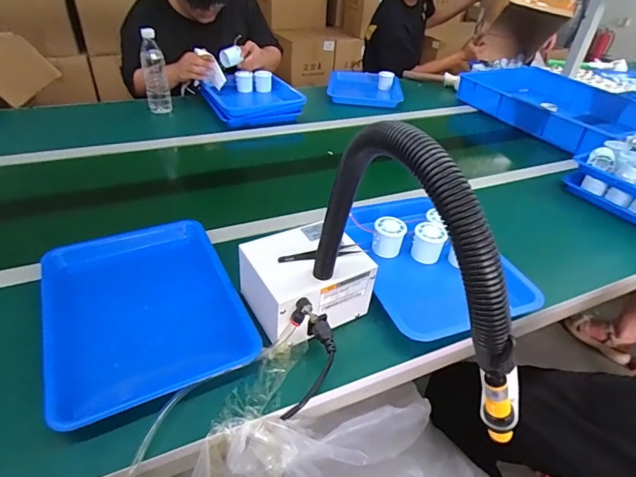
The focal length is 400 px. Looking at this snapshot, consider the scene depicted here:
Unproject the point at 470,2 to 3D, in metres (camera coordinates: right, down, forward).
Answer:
(0.696, -1.080, 1.844)

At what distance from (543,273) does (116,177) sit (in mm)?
1206

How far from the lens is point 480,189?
103.9cm

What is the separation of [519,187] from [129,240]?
0.917m

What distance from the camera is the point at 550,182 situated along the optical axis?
101.3cm

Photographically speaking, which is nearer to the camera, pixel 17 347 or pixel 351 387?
pixel 351 387

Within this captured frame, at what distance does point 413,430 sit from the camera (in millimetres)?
606

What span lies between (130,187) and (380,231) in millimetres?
610

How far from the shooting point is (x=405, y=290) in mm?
754

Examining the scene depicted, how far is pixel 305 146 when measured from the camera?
126.8 cm

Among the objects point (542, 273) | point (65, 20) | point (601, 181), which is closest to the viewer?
point (601, 181)

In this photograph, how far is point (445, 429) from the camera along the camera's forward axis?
0.826m

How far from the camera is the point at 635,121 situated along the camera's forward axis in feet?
4.337

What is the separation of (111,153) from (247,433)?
2.695 feet

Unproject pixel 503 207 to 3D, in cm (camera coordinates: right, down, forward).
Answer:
(48.9, -8.1, 106.1)

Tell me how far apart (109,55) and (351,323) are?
253.2 centimetres

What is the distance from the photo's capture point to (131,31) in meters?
1.264

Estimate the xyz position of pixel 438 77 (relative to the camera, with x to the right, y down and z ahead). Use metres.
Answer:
(0.505, -0.678, 1.695)

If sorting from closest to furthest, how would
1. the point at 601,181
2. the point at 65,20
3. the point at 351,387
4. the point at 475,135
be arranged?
1. the point at 351,387
2. the point at 601,181
3. the point at 475,135
4. the point at 65,20

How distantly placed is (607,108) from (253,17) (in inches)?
50.95

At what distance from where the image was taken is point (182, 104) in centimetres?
139.0

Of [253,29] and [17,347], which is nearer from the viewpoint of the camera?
[17,347]

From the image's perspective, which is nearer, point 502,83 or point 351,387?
point 351,387
